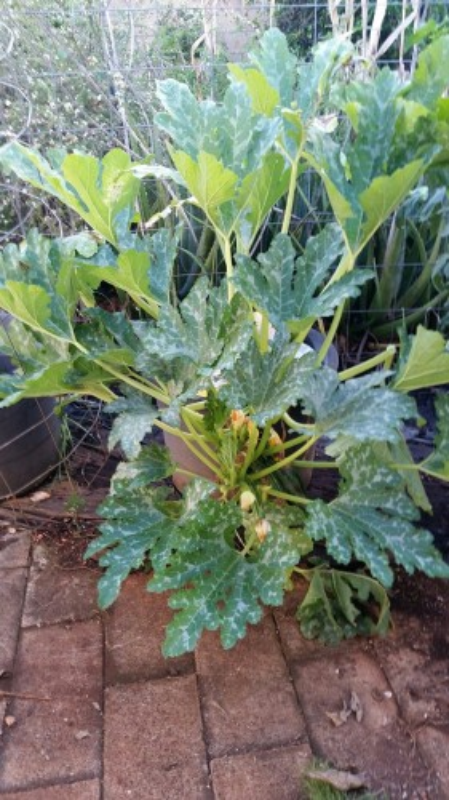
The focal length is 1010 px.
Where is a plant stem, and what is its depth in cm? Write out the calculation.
Location: (291, 192)
Edges: (285, 232), (301, 143)
Size in the image = √((301 − 285)² + (232 − 143)²) = 90 px
Actual size ≈ 11.0 cm
Distance = focal length × actual size / size in the image = 1010 × 11.0 / 90 = 123.4 cm
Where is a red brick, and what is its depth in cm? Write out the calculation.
Location: (365, 735)
Edges: (312, 660), (414, 796)
Size in the image = √((414 − 312)² + (796 − 660)²) = 170 px
Actual size ≈ 20.2 cm
Distance = focal length × actual size / size in the image = 1010 × 20.2 / 170 = 120.0 cm
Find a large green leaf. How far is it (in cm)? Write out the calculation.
Location: (192, 556)
Edges: (101, 508), (282, 600)
Size in the image = √((282 − 101)² + (600 − 508)²) = 203 px
Actual size ≈ 23.9 cm
Distance = focal length × actual size / size in the image = 1010 × 23.9 / 203 = 118.9 cm
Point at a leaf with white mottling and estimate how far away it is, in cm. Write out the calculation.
Location: (373, 520)
Edges: (341, 463), (435, 576)
Size in the image = √((435 − 341)² + (576 − 463)²) = 147 px
Actual size ≈ 16.9 cm
Distance = focal length × actual size / size in the image = 1010 × 16.9 / 147 = 116.1 cm
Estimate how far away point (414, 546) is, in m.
1.15
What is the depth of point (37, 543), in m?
1.51
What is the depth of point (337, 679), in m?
1.27
